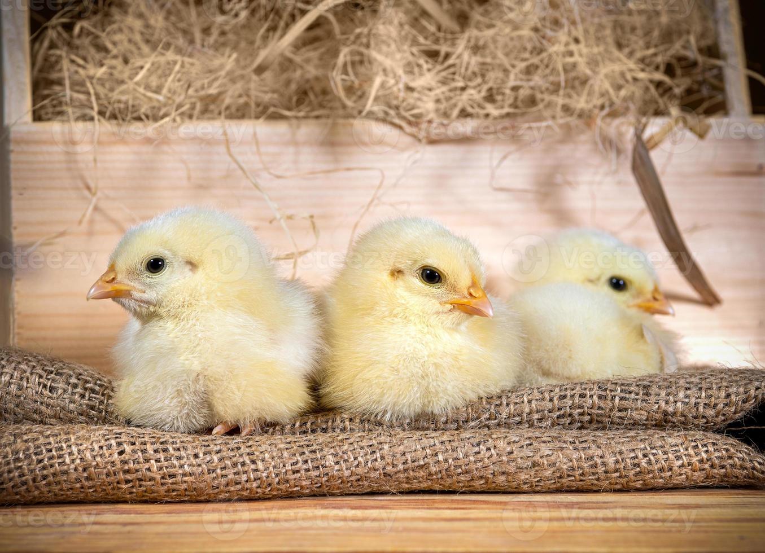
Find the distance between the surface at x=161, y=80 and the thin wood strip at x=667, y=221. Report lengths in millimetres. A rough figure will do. 197 millimetres
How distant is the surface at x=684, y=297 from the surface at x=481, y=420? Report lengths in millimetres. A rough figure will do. 139 millimetres
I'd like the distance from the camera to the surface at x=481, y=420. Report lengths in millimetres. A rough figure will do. 298 millimetres
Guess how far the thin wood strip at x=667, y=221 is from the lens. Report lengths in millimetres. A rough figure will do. 383 millimetres
